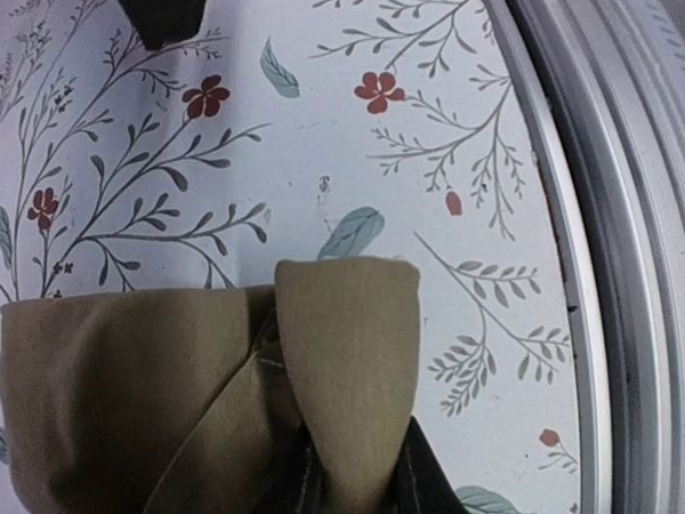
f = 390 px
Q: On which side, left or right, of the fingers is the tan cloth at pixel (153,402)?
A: left
